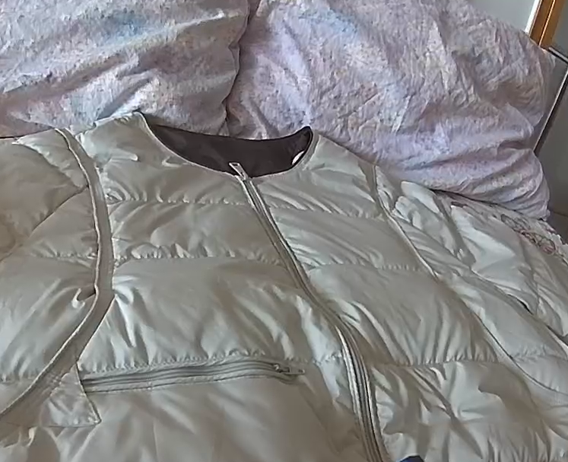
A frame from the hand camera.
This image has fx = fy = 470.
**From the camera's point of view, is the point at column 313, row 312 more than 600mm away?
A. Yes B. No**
B.

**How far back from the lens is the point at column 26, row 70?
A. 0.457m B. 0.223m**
A.

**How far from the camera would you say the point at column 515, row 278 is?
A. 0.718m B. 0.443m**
B.

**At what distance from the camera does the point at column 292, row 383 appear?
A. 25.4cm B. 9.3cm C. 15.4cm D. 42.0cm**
A.

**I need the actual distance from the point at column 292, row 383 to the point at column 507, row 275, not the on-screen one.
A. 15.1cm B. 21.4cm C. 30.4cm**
C.

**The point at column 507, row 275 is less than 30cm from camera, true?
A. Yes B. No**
B.

